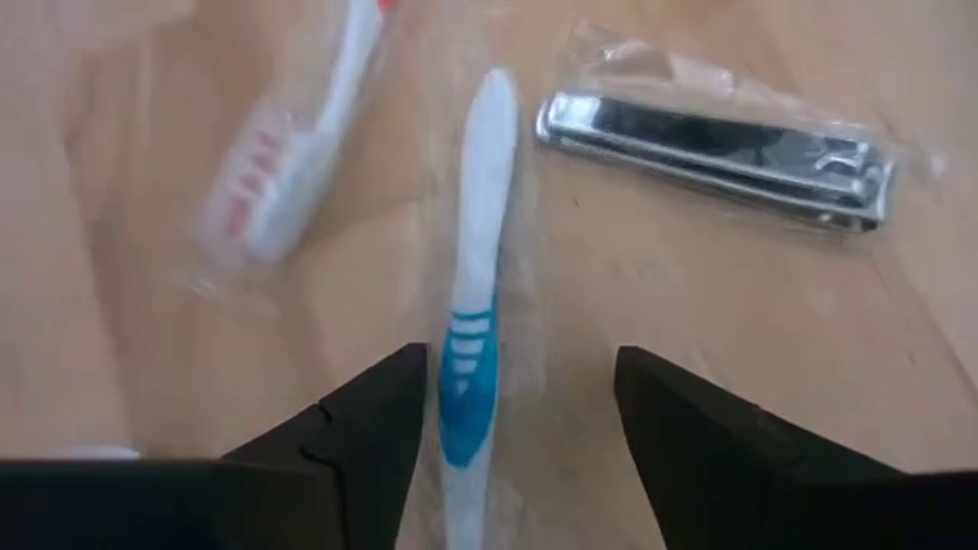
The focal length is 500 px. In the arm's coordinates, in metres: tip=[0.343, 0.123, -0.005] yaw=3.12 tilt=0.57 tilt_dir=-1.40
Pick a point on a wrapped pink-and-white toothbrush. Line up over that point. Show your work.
Wrapped pink-and-white toothbrush: at (283, 161)
Where the gripper would land: (533, 362)
Offset right in the picture ≈ -0.059 m
Offset up in the picture ≈ 0.048 m
Picture right, in the arm's axes = (cos(yaw), sin(yaw)) = (cos(3.12), sin(3.12)) = (-1.000, 0.022)
Picture up, in the arm's axes = (-sin(yaw), cos(yaw)) = (-0.022, -1.000)
Move = offset right × picture right + offset up × picture up = -0.059 × (-1.000, 0.022) + 0.048 × (-0.022, -1.000) = (0.058, -0.049) m
New position = tip + move = (0.343, 0.123) + (0.058, -0.049) = (0.401, 0.074) m
Distance to move = √(0.058² + (-0.049)²) = 0.076 m
Lined up to begin with (within 0.02 m)? 0.076 ≥ 0.02, so no
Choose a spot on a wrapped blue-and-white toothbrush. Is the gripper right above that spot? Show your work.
Wrapped blue-and-white toothbrush: at (469, 320)
Where the gripper would land: (533, 362)
Offset right in the picture ≈ -0.014 m
Offset up in the picture ≈ 0.010 m
Picture right, in the arm's axes = (cos(yaw), sin(yaw)) = (cos(3.12), sin(3.12)) = (-1.000, 0.022)
Picture up, in the arm's axes = (-sin(yaw), cos(yaw)) = (-0.022, -1.000)
Move = offset right × picture right + offset up × picture up = -0.014 × (-1.000, 0.022) + 0.010 × (-0.022, -1.000) = (0.014, -0.010) m
New position = tip + move = (0.343, 0.123) + (0.014, -0.010) = (0.357, 0.113) m
Distance to move = √(0.014² + (-0.010)²) = 0.017 m
Lined up (within 0.02 m)? 0.017 < 0.02, so yes
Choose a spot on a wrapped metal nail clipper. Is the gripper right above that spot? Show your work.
Wrapped metal nail clipper: at (711, 145)
Where the gripper would land: (533, 362)
Offset right in the picture ≈ 0.043 m
Offset up in the picture ≈ 0.051 m
Picture right, in the arm's axes = (cos(yaw), sin(yaw)) = (cos(3.12), sin(3.12)) = (-1.000, 0.022)
Picture up, in the arm's axes = (-sin(yaw), cos(yaw)) = (-0.022, -1.000)
Move = offset right × picture right + offset up × picture up = 0.043 × (-1.000, 0.022) + 0.051 × (-0.022, -1.000) = (-0.044, -0.050) m
New position = tip + move = (0.343, 0.123) + (-0.044, -0.050) = (0.299, 0.073) m
Distance to move = √((-0.044)² + (-0.050)²) = 0.067 m
Lined up (within 0.02 m)? 0.067 ≥ 0.02, so no
